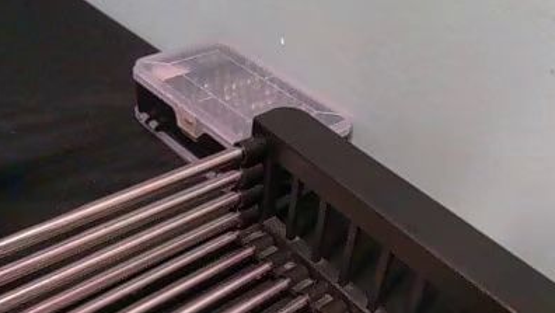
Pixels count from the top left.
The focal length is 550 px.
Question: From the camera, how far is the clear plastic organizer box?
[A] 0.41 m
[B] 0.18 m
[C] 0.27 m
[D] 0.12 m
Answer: A

